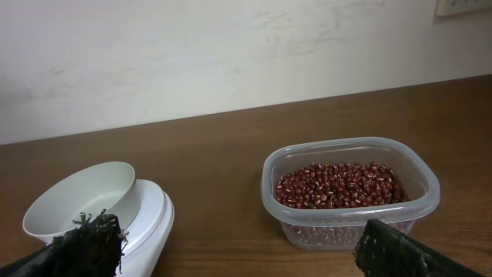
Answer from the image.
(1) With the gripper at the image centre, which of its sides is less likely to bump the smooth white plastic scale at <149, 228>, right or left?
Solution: right
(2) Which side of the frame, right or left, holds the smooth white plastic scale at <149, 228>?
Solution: left
